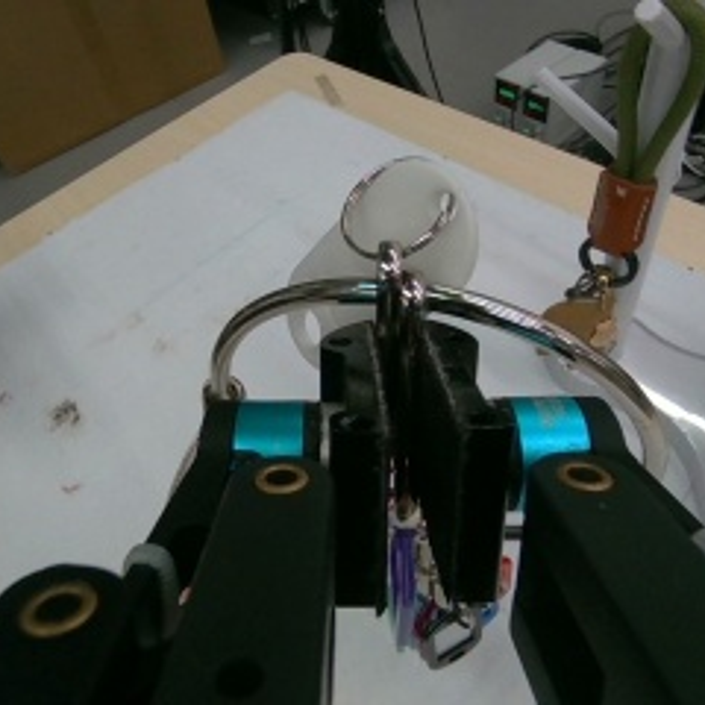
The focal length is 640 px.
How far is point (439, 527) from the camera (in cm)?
8.7
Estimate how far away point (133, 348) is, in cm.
42.8
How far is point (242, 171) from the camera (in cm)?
53.6
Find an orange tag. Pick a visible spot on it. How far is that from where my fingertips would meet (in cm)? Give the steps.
Where the fingertips would meet: pixel (376, 388), depth ≈ 11.2 cm
Orange tag: pixel (621, 198), depth ≈ 25.4 cm
Ahead = object depth − fingertip depth = 25.4 − 11.2 = 14.2 cm
Right of the fingertips ≈ 10.9 cm
Down from the fingertips ≈ -6.8 cm
Straight-line distance = √(ahead² + right² + down²) = √(14.2² + 10.9² + (-6.8)²) = 19.1 cm
